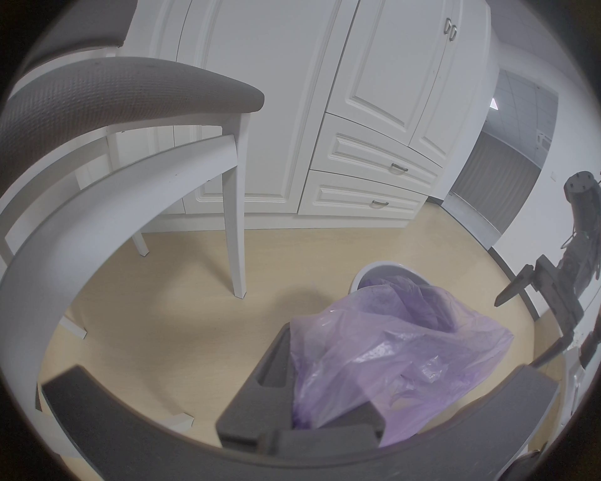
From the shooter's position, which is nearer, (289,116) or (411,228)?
(289,116)

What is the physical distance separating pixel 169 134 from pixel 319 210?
55.7 cm

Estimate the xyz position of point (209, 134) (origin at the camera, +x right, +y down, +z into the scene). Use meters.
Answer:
(-0.237, -0.280, 0.342)

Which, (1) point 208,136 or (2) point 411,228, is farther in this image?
(2) point 411,228

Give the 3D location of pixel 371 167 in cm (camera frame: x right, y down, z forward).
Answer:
(27.3, -28.4, 56.2)

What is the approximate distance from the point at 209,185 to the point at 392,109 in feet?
2.133

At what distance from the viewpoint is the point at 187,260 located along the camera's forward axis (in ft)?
1.469

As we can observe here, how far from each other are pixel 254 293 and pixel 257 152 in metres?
0.399

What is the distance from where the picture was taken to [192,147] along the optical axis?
0.104 m

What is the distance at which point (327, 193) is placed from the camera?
0.593 meters

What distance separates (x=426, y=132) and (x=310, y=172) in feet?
1.804

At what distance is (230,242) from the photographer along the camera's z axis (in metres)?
0.279

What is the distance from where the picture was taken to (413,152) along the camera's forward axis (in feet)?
1.810

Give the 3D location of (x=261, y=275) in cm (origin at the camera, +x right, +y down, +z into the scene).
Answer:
(-11.9, 10.4, 48.3)

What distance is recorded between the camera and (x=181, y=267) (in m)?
0.424

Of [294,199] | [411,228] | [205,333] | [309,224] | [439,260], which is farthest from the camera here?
[411,228]

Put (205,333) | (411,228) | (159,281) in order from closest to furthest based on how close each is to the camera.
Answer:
(205,333), (159,281), (411,228)

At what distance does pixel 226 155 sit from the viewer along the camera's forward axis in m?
0.156

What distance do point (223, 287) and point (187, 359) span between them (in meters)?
0.209

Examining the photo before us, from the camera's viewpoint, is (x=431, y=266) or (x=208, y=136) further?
(x=431, y=266)

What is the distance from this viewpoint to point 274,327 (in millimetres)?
377

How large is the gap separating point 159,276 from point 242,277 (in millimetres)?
283

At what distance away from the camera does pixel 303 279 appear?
507 mm
